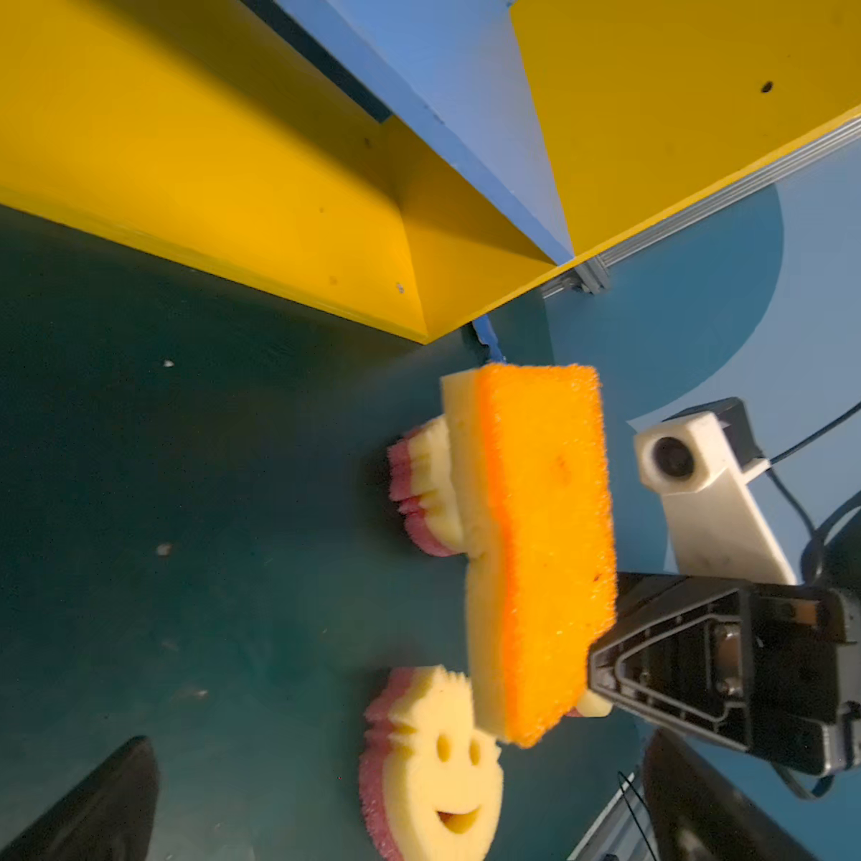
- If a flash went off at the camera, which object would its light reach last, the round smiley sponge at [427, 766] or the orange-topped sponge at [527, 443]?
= the round smiley sponge
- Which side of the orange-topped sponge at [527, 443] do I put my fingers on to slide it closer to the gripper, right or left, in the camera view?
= right
